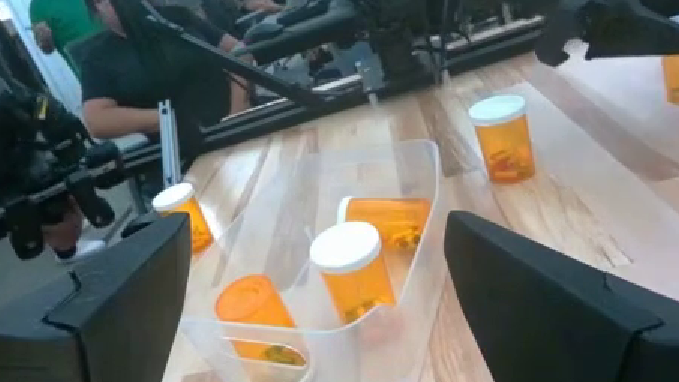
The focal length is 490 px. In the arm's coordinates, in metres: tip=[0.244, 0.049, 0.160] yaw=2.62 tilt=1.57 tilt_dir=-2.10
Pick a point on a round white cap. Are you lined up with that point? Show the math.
Round white cap: at (176, 195)
Going straight down, the gripper lands: below the image
Error right in the image ~ -0.161 m
Error up in the image ~ 0.363 m
Image right, in the arm's axes = (cos(yaw), sin(yaw)) = (cos(2.62), sin(2.62)) = (-0.867, 0.498)
Image up, in the arm's axes = (-sin(yaw), cos(yaw)) = (-0.498, -0.867)
Move = error right * image right + error up * image up = -0.161 * (-0.867, 0.498) + 0.363 * (-0.498, -0.867) = (-0.041, -0.395) m
Goal = tip + move = (0.244, 0.049) + (-0.041, -0.395) = (0.203, -0.346) m
Length of the move = sqrt((-0.041)**2 + (-0.395)**2) = 0.397 m
Lined up (within 0.02 m)? 0.397 >= 0.02, so no
